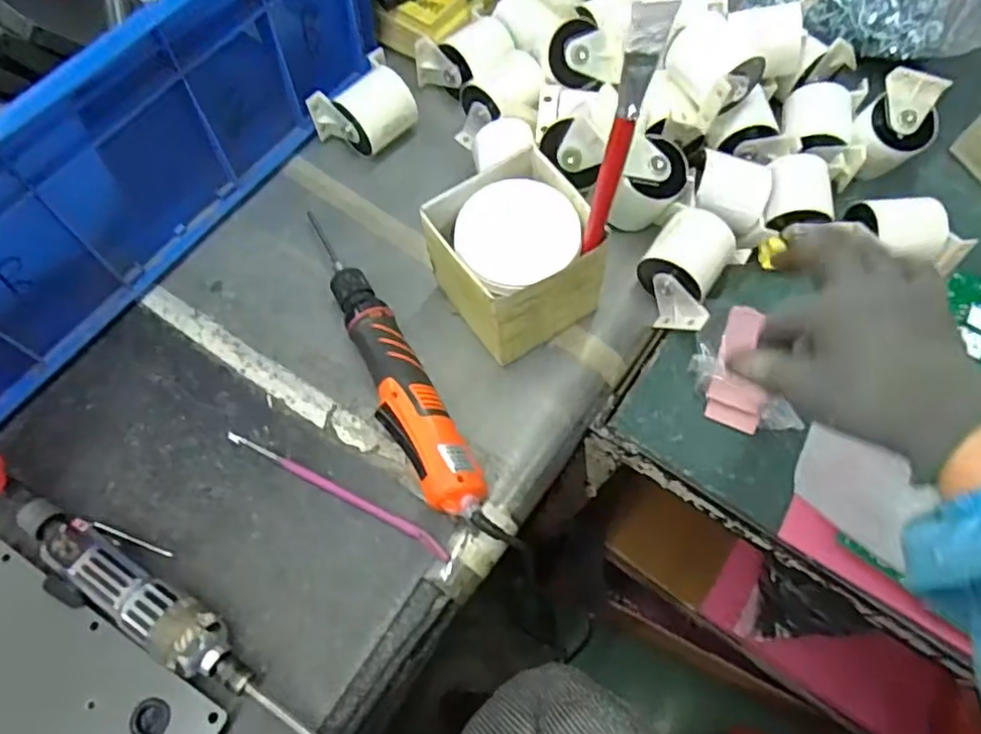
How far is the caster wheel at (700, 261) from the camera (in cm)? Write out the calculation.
Edges: (722, 220), (653, 328)
True size parallel to the image plane ≈ 11.0 cm
Apparent size = √((722 − 653)² + (328 − 220)²) = 128 px
Focal length ≈ 640 px
Depth = focal length × true size / apparent size = 640 × 11.0 / 128 = 55.0 cm
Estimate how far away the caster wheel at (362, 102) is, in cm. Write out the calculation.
Edges: (321, 140), (405, 82)
True size parallel to the image plane ≈ 10.1 cm
Apparent size = √((405 − 321)² + (140 − 82)²) = 102 px
Depth = focal length × true size / apparent size = 640 × 10.1 / 102 = 63.4 cm
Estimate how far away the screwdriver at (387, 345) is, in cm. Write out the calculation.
Edges: (308, 212), (473, 507)
True size parallel to the image plane ≈ 27.3 cm
Apparent size = √((473 − 308)² + (507 − 212)²) = 338 px
Depth = focal length × true size / apparent size = 640 × 27.3 / 338 = 51.7 cm
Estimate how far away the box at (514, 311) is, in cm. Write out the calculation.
Edges: (469, 178), (564, 331)
True size parallel to the image plane ≈ 14.6 cm
Apparent size = √((564 − 469)² + (331 − 178)²) = 180 px
Depth = focal length × true size / apparent size = 640 × 14.6 / 180 = 51.9 cm
